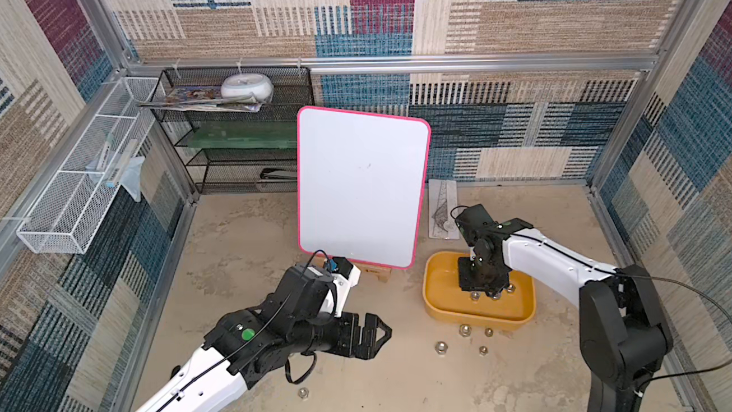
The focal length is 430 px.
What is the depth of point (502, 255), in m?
0.704
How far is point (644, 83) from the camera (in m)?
0.997
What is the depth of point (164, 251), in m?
1.136
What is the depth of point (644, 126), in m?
1.046
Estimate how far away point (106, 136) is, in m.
0.834
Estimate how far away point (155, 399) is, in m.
0.453
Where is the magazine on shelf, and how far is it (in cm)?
(197, 99), 93.3 cm
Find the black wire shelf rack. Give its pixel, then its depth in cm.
(235, 127), 108.4 cm
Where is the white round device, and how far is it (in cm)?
(254, 86), 90.3 cm
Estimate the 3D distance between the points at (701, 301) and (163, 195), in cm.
128.8
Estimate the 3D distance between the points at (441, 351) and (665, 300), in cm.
55.0
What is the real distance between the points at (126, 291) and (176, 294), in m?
0.104
